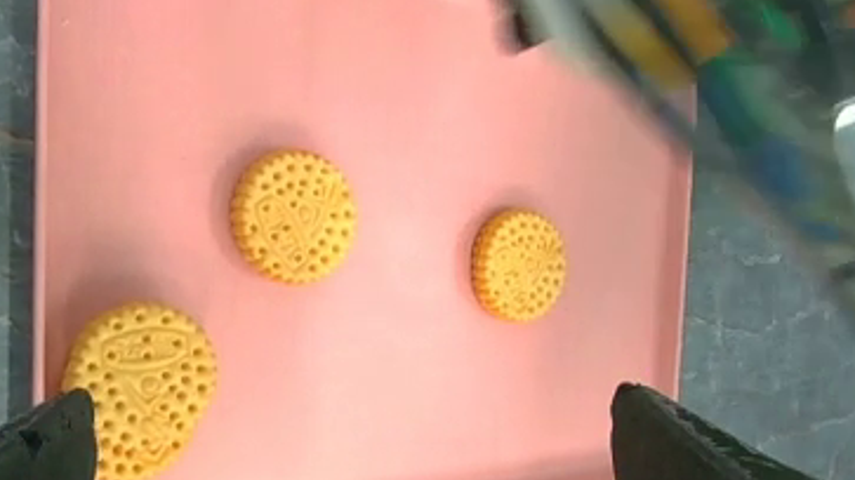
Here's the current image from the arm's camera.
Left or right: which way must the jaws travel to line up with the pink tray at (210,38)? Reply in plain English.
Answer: Should be left.
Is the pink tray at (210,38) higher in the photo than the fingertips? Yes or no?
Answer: Yes.
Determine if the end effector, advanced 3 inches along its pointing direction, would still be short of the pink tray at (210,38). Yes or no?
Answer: Yes
